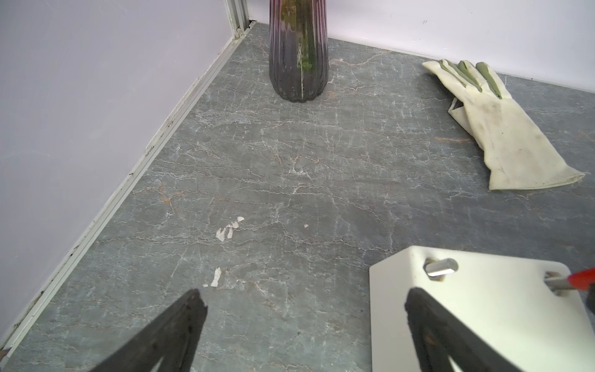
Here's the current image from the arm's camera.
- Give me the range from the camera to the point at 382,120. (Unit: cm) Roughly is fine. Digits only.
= 35
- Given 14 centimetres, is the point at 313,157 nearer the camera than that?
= no
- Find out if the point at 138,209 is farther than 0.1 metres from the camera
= yes
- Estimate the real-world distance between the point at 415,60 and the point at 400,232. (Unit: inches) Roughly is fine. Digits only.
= 13
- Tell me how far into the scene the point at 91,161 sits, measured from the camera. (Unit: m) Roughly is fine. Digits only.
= 0.28
